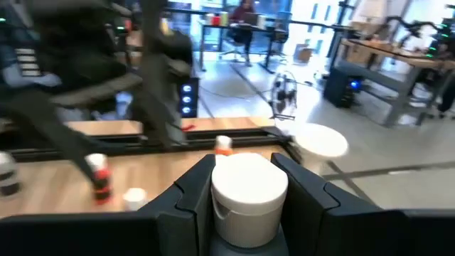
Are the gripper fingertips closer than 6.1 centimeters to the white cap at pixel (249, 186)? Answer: Yes.
